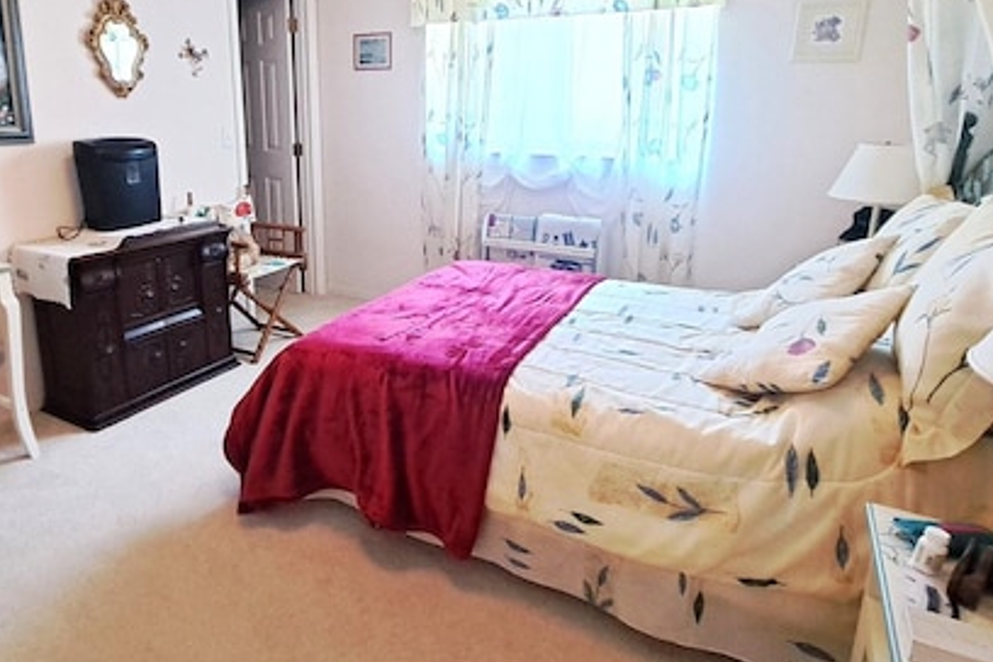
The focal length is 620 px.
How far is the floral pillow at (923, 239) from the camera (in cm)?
180.9
